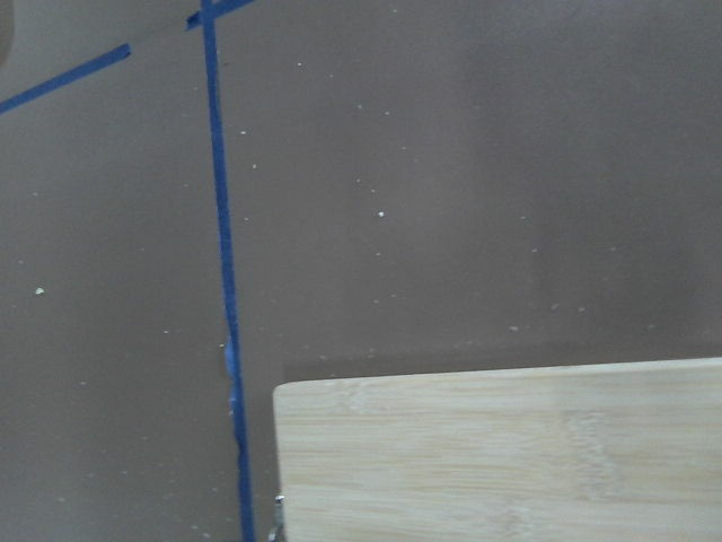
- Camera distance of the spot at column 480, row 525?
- roughly 24.8 cm
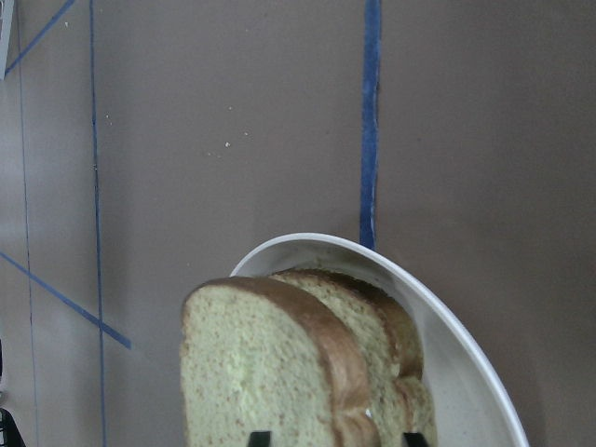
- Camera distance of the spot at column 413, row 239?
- roughly 19.4 cm
